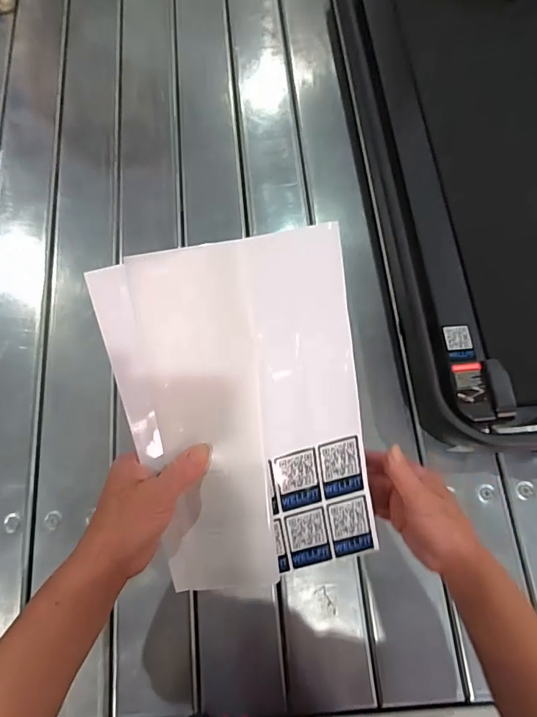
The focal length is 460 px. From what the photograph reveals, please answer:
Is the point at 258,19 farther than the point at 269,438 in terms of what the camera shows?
Yes

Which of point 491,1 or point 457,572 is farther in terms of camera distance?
point 491,1

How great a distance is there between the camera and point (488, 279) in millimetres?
957

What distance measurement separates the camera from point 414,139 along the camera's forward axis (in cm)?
75.5

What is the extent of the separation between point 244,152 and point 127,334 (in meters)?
0.624

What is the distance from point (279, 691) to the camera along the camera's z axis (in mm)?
478

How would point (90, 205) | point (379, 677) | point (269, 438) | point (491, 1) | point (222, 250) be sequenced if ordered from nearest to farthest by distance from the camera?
point (222, 250) → point (269, 438) → point (379, 677) → point (90, 205) → point (491, 1)

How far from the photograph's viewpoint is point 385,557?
546 mm

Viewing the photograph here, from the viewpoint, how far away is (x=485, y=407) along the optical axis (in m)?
0.572

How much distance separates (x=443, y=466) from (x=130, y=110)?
787mm

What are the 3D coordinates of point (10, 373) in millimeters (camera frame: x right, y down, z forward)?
(-363, 24, 618)

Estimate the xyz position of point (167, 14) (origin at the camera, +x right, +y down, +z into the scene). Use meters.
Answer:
(-0.205, -0.667, 0.983)

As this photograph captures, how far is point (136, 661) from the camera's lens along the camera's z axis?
1.578 ft

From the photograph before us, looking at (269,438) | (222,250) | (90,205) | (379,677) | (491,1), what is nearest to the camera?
(222,250)

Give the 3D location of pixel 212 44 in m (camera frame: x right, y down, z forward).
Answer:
(-0.112, -0.586, 0.949)

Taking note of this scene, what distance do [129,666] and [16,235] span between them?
64.2cm

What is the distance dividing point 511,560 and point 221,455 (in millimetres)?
435

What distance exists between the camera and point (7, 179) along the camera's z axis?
77.7cm

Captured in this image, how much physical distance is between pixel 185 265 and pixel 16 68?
867mm

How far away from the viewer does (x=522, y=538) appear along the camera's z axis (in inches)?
22.51

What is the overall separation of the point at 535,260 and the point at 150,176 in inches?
27.24

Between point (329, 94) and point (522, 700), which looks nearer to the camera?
point (522, 700)

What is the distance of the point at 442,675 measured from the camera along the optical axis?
495 millimetres
